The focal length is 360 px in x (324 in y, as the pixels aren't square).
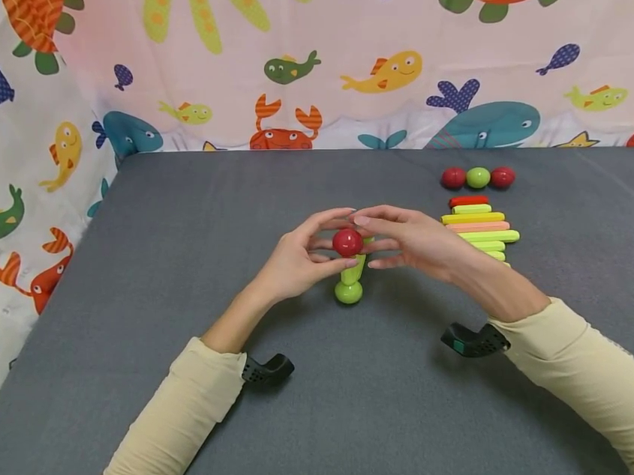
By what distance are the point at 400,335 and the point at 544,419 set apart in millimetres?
166

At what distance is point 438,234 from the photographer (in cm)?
34.5

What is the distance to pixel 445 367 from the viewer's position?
414 mm

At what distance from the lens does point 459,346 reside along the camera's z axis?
0.355 metres

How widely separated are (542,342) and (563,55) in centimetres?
43.8

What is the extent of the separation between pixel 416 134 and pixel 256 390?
49.7cm

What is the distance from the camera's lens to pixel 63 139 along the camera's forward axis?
49.3 centimetres

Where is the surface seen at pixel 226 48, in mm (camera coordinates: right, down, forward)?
(-128, -298, 514)

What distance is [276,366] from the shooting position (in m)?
0.381

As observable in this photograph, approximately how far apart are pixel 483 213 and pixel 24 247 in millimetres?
617

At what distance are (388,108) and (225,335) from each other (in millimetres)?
451

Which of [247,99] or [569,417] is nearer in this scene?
[569,417]

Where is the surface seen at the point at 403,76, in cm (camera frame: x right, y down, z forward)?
(12.7, -26.1, 53.5)

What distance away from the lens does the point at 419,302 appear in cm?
46.3

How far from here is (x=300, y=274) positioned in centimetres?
38.7

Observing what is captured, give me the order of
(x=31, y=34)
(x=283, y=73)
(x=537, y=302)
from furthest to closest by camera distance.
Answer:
1. (x=283, y=73)
2. (x=31, y=34)
3. (x=537, y=302)

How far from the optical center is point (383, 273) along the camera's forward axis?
486 millimetres

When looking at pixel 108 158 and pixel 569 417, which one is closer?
pixel 569 417

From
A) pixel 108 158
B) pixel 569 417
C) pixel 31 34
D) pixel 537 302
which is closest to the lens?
pixel 537 302

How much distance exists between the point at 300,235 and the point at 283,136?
0.320m

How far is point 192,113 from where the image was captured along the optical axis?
0.605m

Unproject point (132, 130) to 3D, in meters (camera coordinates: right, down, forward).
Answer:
(-0.337, -0.218, 0.662)

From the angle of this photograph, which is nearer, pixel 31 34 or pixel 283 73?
pixel 31 34
